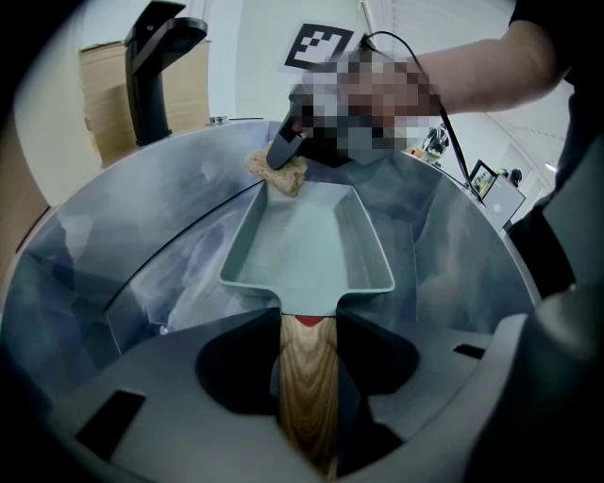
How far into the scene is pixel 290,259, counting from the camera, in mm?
I'd estimate 151mm.
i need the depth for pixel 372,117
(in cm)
It's 10.5cm away.
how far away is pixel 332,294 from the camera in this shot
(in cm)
10.3cm.
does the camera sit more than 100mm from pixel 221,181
yes
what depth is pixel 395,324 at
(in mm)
The camera is 123mm from pixel 395,324.
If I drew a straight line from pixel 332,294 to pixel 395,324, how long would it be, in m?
They're about 0.092m apart.
